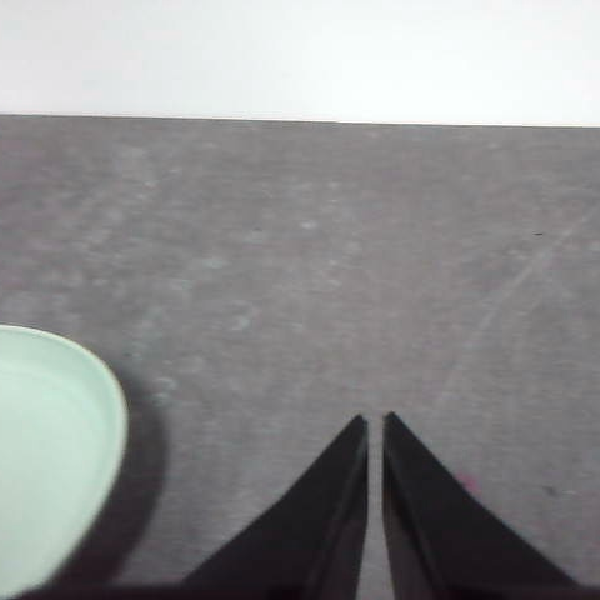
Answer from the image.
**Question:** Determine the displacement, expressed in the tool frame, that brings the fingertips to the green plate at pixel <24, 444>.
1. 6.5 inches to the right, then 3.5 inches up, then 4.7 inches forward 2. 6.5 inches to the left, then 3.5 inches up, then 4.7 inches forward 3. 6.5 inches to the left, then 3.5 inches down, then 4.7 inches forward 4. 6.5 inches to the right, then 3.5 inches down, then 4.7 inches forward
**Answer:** 3. 6.5 inches to the left, then 3.5 inches down, then 4.7 inches forward

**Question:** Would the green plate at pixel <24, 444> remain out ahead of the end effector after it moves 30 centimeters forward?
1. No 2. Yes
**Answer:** 1. No

